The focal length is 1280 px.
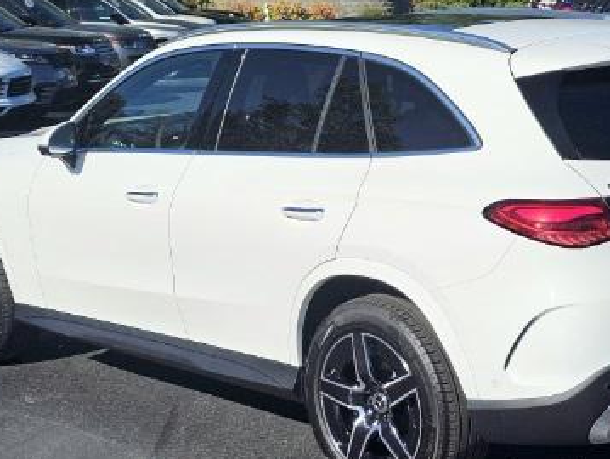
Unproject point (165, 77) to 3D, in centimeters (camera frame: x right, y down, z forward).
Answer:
(-61, -67, 567)

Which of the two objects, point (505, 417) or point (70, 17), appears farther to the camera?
point (70, 17)

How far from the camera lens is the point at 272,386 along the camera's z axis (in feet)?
16.3

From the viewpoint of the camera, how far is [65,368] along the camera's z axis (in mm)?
6458

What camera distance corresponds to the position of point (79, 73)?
17706mm

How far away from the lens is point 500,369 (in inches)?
161

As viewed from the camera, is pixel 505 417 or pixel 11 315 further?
pixel 11 315

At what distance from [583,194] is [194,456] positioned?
2.03 m

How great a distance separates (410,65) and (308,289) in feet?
2.93

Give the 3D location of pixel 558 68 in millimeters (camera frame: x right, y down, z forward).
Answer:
(868, -551, 4338)

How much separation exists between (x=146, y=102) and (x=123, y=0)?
742 inches

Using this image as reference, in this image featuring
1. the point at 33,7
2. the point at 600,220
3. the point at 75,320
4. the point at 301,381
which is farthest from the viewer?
the point at 33,7

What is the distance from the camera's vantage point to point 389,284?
4353 mm

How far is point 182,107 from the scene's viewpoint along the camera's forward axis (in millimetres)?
5468

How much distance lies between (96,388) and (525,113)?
2805mm

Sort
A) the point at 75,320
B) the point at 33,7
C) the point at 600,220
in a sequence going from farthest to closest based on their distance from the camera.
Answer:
the point at 33,7 > the point at 75,320 > the point at 600,220

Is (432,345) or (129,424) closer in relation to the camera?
(432,345)

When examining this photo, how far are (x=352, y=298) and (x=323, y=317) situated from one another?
184 mm

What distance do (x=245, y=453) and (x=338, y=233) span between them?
1.16 m

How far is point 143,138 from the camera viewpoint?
5.62 metres

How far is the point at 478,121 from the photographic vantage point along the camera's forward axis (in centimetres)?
428

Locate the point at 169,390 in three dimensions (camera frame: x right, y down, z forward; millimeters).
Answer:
(-635, 752, 6053)

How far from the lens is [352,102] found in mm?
4761
